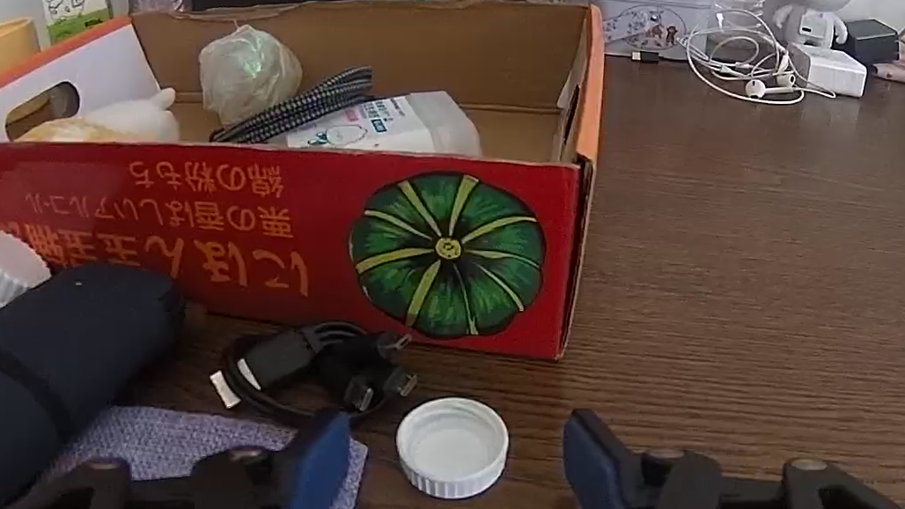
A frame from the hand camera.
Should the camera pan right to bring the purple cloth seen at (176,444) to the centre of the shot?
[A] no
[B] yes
A
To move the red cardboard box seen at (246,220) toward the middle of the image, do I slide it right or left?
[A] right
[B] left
A
